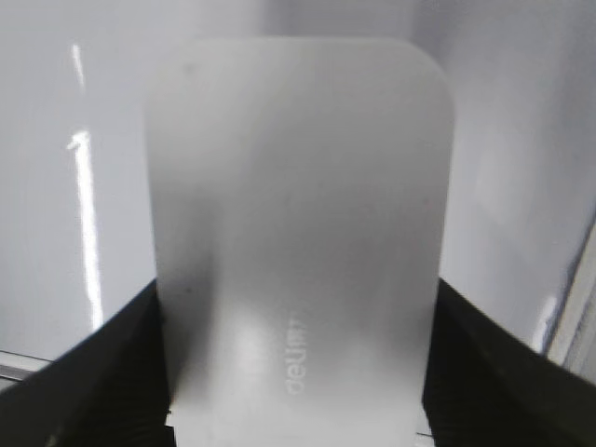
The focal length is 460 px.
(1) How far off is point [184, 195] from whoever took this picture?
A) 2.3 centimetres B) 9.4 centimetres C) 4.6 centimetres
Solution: B
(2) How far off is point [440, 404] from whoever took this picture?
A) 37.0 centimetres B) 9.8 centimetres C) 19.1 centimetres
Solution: B
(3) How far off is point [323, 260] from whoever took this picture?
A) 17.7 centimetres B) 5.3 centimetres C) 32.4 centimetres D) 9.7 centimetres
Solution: D
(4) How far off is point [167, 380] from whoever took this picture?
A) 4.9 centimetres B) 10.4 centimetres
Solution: B
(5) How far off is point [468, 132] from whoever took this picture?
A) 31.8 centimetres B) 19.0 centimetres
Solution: B
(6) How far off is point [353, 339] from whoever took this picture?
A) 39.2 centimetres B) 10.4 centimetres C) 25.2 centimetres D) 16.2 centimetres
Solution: B
